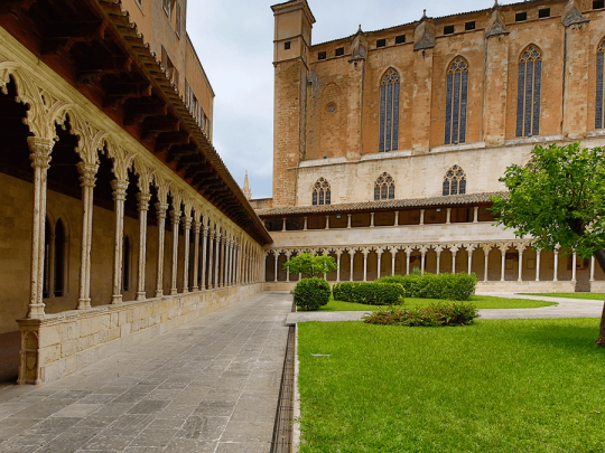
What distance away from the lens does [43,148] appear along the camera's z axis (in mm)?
6067

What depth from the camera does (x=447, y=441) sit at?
422cm

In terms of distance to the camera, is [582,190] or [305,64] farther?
[305,64]

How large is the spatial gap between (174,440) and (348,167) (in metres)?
41.6

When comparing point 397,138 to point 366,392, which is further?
point 397,138

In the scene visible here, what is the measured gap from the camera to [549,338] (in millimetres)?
9661

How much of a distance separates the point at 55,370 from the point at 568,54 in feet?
148

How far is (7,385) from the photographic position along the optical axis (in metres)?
5.60

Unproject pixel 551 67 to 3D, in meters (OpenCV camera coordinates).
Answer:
(21.36, -13.69, 40.25)

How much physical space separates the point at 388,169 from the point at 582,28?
19.0 metres

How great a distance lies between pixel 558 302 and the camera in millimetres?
21701

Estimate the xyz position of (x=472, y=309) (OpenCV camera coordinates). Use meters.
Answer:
(4.50, 2.21, 12.33)

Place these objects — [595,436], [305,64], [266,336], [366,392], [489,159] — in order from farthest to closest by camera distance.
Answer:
[305,64]
[489,159]
[266,336]
[366,392]
[595,436]

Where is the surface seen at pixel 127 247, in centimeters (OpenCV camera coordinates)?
(-685, 83, 1715)

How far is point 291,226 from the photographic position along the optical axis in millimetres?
42835

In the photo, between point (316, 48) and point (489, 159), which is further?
point (316, 48)

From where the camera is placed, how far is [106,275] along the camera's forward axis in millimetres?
14746

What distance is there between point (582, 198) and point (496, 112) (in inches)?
1376

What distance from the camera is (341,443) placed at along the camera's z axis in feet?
13.1

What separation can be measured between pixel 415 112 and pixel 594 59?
14552 mm

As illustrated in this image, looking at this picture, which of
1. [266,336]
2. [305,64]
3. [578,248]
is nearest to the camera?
[578,248]

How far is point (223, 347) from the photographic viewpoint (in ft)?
30.1

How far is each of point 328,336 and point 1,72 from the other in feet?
24.6
